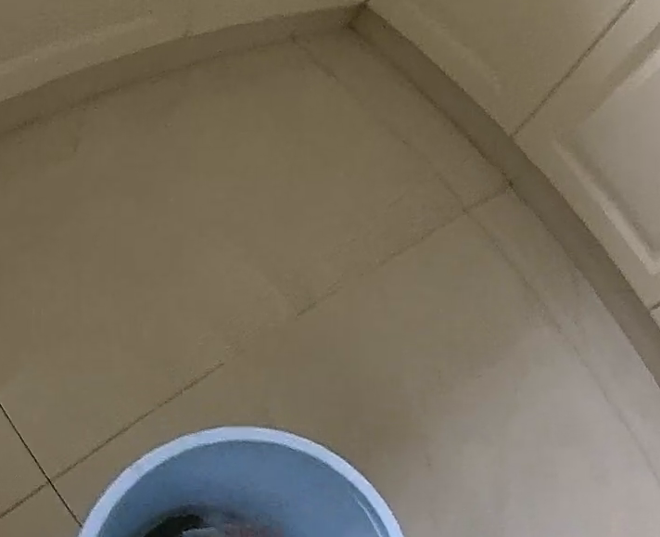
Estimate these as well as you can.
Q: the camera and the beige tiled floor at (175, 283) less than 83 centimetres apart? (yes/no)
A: yes
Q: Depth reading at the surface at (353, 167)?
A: approx. 69.8 centimetres
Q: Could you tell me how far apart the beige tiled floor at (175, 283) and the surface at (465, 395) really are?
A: approx. 30.9 centimetres
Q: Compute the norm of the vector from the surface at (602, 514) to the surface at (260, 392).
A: approx. 41.4 centimetres
